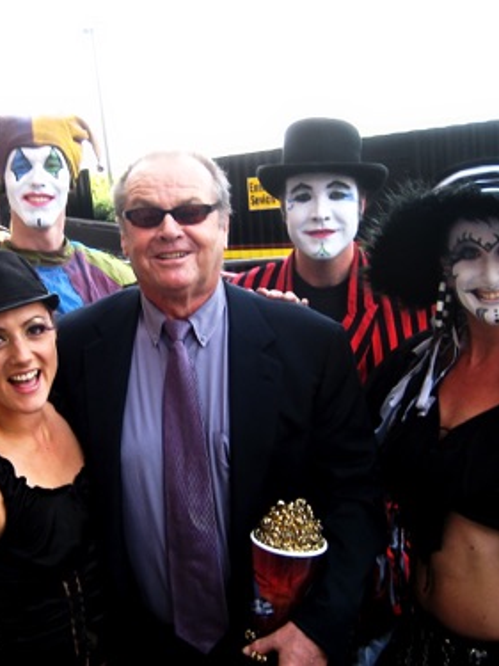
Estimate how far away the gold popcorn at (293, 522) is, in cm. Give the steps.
Edge pixels: (251, 537), (324, 537)
Real size ≈ 18.4 cm
Apparent size = 324 - 251 = 73 px
Focal length ≈ 670 px
Depth = focal length * real size / apparent size = 670 * 18.4 / 73 = 168.9 cm
